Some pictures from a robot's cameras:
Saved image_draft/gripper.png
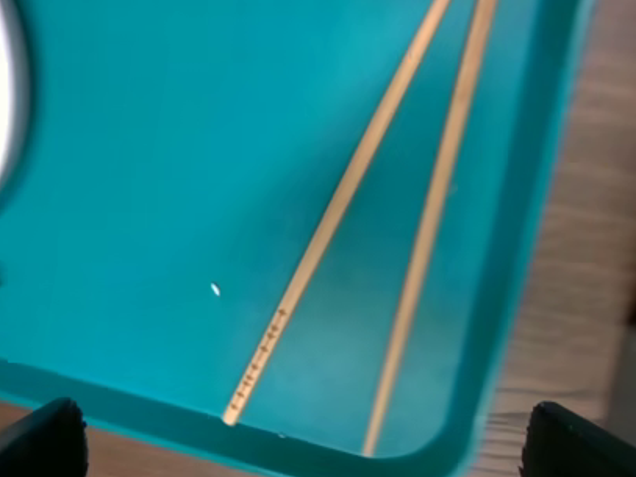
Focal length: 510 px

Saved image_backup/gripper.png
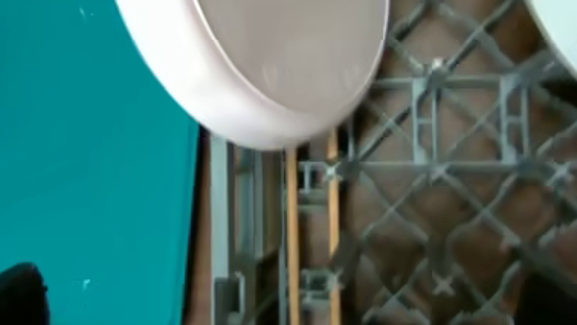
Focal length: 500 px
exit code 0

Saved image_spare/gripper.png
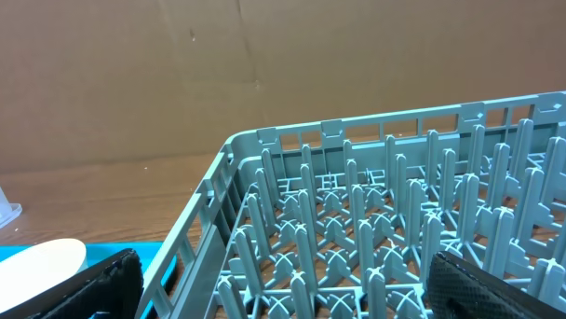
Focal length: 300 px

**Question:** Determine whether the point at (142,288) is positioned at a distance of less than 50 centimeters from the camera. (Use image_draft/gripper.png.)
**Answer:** yep

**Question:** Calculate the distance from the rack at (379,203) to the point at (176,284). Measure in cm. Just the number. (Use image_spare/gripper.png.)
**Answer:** 25.9

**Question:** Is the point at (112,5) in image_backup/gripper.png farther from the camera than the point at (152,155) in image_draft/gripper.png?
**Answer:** yep

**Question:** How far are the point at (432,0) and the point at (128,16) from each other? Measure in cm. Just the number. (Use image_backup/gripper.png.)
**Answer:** 21.4

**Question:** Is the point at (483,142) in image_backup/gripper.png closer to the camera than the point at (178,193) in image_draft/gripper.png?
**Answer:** nope

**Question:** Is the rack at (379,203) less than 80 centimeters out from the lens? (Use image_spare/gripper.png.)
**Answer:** yep

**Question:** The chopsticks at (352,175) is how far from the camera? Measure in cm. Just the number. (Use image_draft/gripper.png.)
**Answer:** 21.3

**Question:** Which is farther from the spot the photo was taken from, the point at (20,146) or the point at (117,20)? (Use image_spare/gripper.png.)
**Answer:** point at (20,146)

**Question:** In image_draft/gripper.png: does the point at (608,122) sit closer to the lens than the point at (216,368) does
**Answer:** yep

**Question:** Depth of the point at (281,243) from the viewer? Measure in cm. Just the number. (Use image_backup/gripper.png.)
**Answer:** 33.5

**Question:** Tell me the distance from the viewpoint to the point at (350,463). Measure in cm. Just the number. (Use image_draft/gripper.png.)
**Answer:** 24.8

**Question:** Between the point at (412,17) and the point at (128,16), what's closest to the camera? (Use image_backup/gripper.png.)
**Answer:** point at (128,16)

